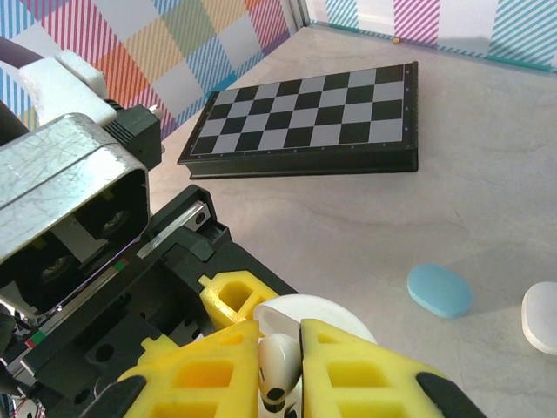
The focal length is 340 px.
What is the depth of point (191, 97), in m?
0.739
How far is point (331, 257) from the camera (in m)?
0.410
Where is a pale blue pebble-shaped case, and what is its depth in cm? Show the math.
Position in the image: (438, 289)
Edge pixels: (427, 309), (451, 271)
Size in pixels = sqrt((451 - 427)^2 + (309 - 271)^2) = 45 px
True size ≈ 4.4 cm
Depth = focal length * true size / size in pixels = 340 * 4.4 / 45 = 33.2 cm
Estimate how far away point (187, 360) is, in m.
0.070
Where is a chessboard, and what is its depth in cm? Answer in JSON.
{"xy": [345, 122], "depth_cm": 47.8}
